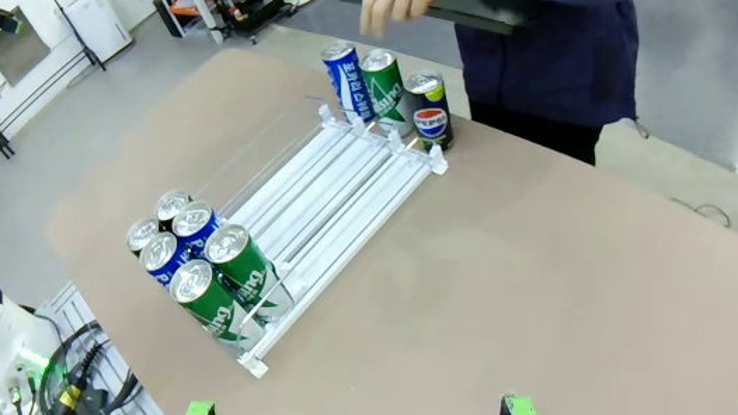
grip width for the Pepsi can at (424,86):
4.7 cm
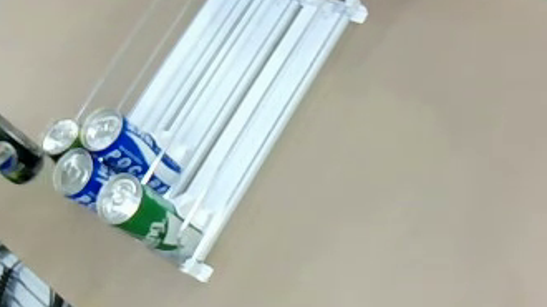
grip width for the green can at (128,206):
4.4 cm
